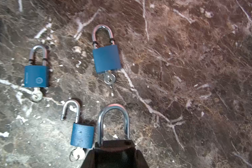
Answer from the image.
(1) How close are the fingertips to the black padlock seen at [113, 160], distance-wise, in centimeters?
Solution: From the fingertips, the distance to the black padlock seen at [113, 160] comes to 1.0 cm.
